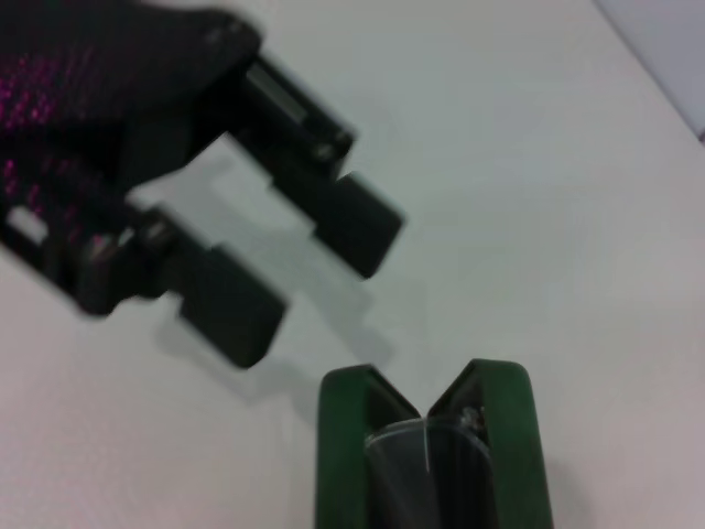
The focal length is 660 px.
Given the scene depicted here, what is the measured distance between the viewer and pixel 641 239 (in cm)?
38.3

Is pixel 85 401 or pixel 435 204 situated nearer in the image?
pixel 85 401

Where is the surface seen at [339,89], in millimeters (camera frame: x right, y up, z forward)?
(-12, 107, 406)

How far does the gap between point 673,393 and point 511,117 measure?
0.193 m

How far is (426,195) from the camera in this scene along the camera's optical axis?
37.4 cm

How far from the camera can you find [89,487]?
25.4 centimetres

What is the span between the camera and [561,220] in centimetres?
38.4

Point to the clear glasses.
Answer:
[424,456]

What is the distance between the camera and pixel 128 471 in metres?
0.261

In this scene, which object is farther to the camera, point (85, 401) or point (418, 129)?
point (418, 129)

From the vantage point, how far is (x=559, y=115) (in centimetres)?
43.9

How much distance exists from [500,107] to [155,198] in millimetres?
226

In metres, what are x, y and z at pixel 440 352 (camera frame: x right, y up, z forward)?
(0.038, -0.041, 0.321)

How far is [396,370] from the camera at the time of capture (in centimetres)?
31.1

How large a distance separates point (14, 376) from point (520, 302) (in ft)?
0.775

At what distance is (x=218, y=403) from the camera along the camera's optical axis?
0.284 m

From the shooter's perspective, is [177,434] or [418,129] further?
[418,129]

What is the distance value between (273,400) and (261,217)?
98 millimetres
